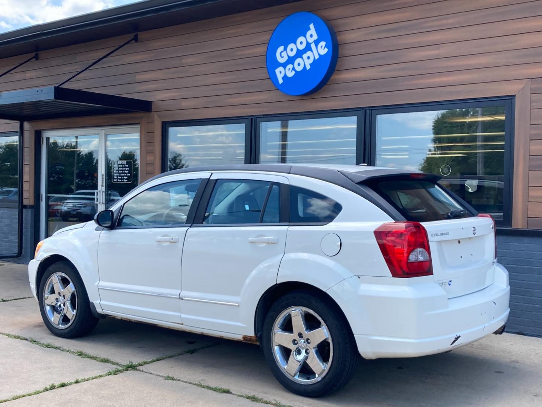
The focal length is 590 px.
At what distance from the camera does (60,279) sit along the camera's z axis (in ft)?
19.3

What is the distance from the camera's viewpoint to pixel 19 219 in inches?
434

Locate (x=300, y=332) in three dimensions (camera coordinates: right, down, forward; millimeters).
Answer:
(216, 931, 4270)

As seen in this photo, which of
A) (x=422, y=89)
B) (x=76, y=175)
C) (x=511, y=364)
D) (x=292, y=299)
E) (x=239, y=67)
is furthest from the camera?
(x=76, y=175)

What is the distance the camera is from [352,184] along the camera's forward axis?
4.29m

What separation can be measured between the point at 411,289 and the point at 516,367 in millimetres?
1978

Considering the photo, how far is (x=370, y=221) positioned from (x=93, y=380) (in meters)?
2.46

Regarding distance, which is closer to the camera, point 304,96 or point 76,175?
point 304,96

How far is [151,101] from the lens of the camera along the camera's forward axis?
9.56m

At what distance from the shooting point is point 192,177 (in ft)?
17.2

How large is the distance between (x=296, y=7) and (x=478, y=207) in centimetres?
362

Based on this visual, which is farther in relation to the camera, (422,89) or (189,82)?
(189,82)

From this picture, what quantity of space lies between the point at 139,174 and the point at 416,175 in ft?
20.0

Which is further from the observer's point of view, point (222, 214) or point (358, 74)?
point (358, 74)

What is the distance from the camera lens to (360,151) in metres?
7.54

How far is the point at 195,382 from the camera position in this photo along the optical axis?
461cm

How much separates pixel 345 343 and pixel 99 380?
1959mm

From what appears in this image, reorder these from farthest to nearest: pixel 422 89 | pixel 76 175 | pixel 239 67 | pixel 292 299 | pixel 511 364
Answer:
pixel 76 175, pixel 239 67, pixel 422 89, pixel 511 364, pixel 292 299

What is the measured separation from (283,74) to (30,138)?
584 centimetres

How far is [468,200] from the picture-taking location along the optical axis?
679 cm

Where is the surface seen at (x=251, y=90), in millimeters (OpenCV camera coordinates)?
(-283, -1615, 8492)

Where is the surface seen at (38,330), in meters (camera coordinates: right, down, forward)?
(-2.42, 1.32, 6.16)

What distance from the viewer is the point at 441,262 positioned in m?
4.06
